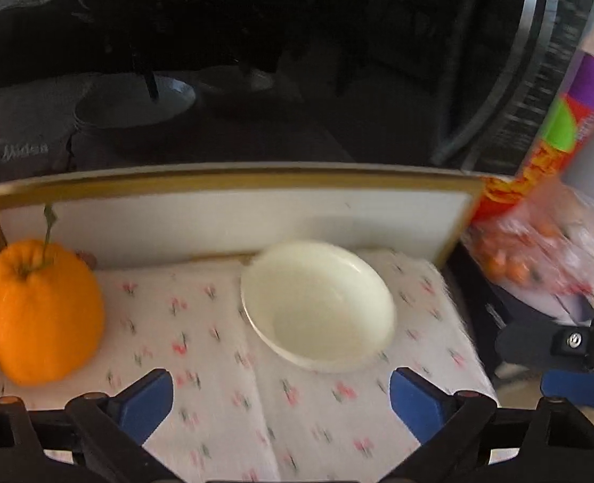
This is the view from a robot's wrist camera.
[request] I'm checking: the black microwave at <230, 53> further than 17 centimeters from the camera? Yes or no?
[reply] yes
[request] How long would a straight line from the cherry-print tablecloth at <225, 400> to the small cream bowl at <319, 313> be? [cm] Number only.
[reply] 10.8
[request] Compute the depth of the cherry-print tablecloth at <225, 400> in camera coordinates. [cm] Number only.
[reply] 26.0
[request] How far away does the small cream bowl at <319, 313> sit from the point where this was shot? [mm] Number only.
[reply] 325
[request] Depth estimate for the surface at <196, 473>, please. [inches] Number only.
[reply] 8.5
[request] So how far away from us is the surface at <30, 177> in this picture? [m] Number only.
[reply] 0.211
